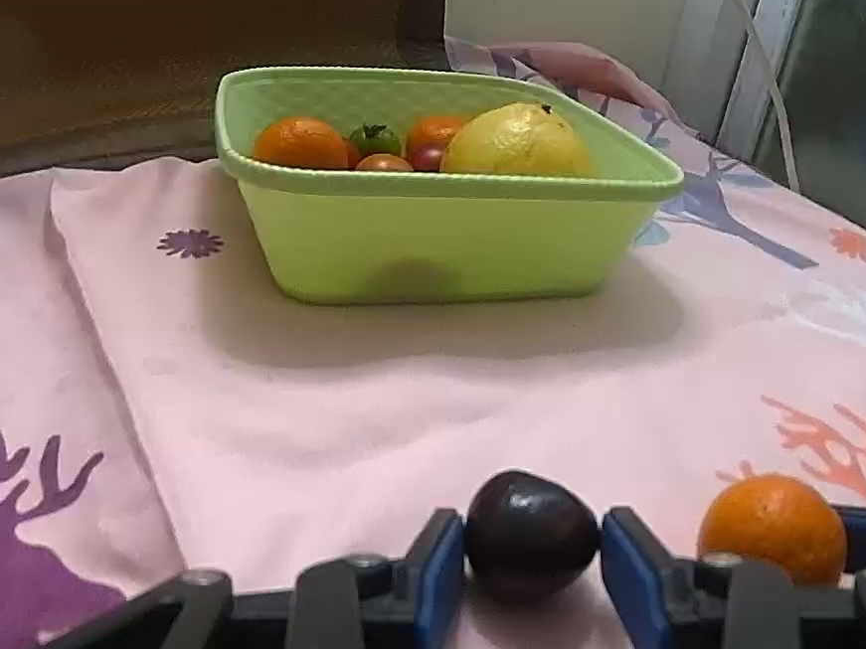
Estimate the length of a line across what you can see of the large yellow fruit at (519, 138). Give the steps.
Physical size ~ 5.0 cm
Edges: (453, 136), (582, 141)
Apparent size = sqrt((582 - 453)**2 + (141 - 136)**2) = 129 px
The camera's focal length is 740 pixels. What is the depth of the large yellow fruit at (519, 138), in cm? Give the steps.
Distance from the camera = focal length * physical size / apparent size = 740 * 5.0 / 129 = 28.7 cm
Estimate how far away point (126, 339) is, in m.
0.197
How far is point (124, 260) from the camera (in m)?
0.238
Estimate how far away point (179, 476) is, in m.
0.156
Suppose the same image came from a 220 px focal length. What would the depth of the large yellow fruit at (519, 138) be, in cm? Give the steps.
Distance from the camera = focal length * physical size / apparent size = 220 * 5.0 / 129 = 8.5 cm
